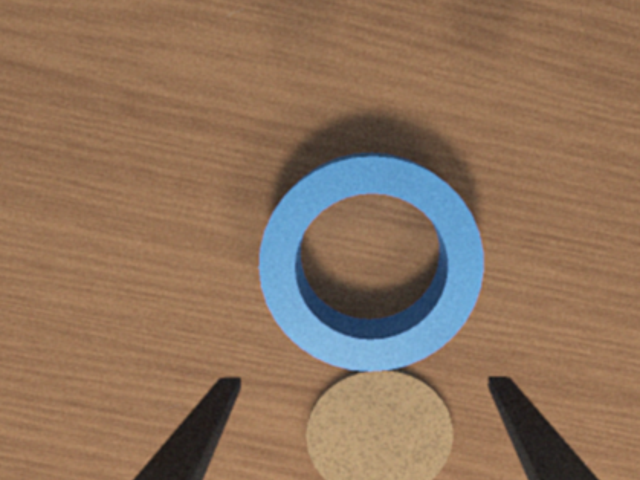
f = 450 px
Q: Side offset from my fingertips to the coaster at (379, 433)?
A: Right: 0.9 cm.
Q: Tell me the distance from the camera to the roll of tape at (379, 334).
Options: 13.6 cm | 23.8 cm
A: 23.8 cm
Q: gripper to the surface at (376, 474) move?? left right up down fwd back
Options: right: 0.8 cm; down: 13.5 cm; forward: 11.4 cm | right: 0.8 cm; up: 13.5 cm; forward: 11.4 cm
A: right: 0.8 cm; down: 13.5 cm; forward: 11.4 cm
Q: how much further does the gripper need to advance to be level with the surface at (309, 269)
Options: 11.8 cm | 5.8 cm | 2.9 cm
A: 11.8 cm
